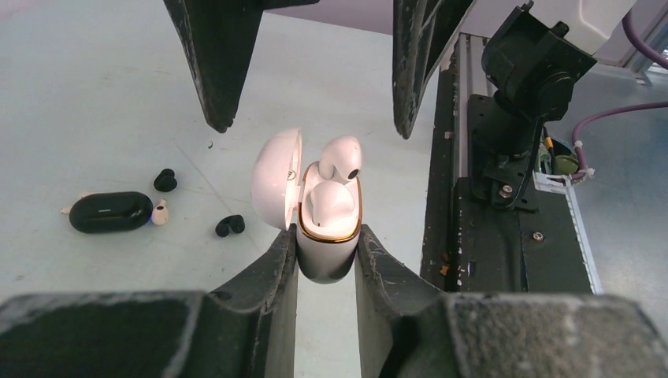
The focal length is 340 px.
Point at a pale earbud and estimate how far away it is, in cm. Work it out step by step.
Location: (339, 164)
Edges: (322, 153), (361, 163)
Apparent size = sqrt((361 - 322)^2 + (163 - 153)^2) = 40 px
Physical size ≈ 1.5 cm
Distance from the camera = focal length * physical size / apparent size = 340 * 1.5 / 40 = 12.8 cm
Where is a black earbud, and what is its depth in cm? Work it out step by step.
Location: (232, 222)
Edges: (215, 229), (244, 222)
Apparent size = sqrt((244 - 215)^2 + (229 - 222)^2) = 30 px
Physical size ≈ 2.7 cm
Distance from the camera = focal length * physical size / apparent size = 340 * 2.7 / 30 = 30.6 cm
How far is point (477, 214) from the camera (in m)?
0.347
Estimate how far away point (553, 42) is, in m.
0.284
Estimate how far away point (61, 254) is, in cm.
29.0
